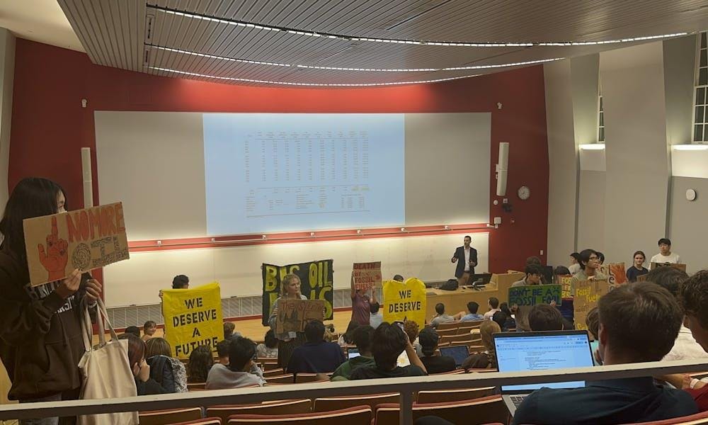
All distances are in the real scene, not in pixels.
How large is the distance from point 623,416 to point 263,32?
5230 millimetres

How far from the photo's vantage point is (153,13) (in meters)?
5.31

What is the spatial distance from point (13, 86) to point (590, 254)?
980 centimetres

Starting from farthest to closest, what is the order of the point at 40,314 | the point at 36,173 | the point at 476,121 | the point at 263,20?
the point at 476,121
the point at 36,173
the point at 263,20
the point at 40,314

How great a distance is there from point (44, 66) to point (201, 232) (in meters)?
4.03

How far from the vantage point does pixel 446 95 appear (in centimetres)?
1302

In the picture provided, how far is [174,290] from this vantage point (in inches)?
259

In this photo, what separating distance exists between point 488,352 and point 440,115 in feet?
28.1

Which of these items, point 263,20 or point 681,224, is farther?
point 681,224

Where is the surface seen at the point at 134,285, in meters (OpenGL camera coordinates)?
(-4.13, -1.38, -11.14)

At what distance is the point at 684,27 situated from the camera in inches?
263

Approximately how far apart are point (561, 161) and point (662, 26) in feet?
25.1

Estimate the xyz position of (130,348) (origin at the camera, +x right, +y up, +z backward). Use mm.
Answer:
(-1297, -787, -3439)

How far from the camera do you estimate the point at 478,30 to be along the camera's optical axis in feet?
20.2

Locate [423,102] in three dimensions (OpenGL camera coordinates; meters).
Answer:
(1.52, 2.39, -12.88)

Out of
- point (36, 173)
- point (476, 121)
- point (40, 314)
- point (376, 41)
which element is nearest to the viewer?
point (40, 314)

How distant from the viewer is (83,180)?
10695 millimetres

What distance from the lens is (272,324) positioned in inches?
269

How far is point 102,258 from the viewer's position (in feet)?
9.18

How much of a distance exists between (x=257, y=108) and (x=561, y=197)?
7.31m

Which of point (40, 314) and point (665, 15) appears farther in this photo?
point (665, 15)

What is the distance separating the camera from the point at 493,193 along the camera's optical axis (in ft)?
44.5

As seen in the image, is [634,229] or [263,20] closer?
[263,20]
